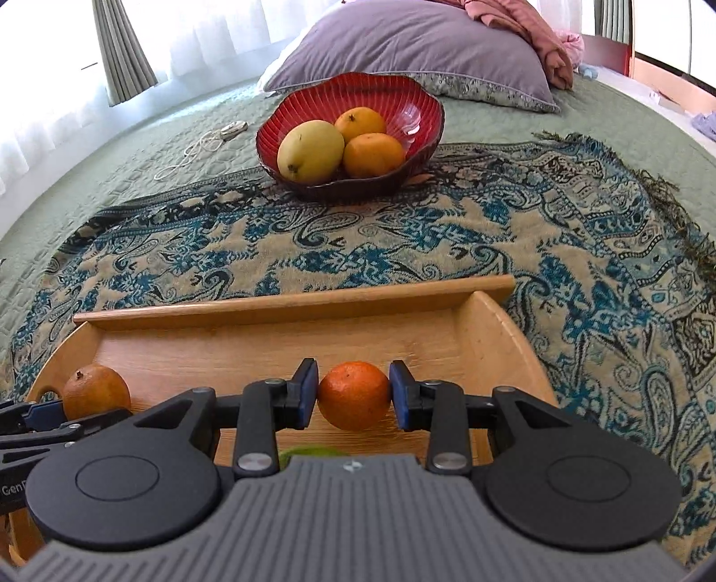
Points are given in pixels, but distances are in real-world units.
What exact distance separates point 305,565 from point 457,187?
0.333 meters

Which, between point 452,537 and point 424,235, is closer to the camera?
point 452,537

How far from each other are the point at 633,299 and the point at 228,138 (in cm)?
67.9

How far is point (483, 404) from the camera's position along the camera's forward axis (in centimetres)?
8.6

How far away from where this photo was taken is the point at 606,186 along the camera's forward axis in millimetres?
287

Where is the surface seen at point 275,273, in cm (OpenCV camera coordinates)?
(-6.3, -0.9, 26.5)

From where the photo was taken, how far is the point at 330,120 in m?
0.386

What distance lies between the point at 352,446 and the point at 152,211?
0.389 meters

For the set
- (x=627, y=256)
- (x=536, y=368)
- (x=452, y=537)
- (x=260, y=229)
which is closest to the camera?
(x=452, y=537)

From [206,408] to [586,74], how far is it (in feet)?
4.070

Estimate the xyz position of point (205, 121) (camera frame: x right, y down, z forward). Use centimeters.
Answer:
(-40.3, -44.5, 76.9)

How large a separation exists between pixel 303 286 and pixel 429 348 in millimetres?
108

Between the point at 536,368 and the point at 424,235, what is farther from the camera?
the point at 424,235

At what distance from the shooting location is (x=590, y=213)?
258mm

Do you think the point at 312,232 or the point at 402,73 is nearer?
the point at 312,232

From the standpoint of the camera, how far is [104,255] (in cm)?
34.6

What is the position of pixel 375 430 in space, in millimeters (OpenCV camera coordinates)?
(11, 75, 162)

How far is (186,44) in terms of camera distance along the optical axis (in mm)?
1071

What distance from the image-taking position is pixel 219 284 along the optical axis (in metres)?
0.266

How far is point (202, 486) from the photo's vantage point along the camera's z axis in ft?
0.152

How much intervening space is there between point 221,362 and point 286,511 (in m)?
0.179

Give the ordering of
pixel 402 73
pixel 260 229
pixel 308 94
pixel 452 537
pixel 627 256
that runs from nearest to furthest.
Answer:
pixel 452 537 < pixel 627 256 < pixel 260 229 < pixel 308 94 < pixel 402 73

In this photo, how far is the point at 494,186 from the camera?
0.303 meters
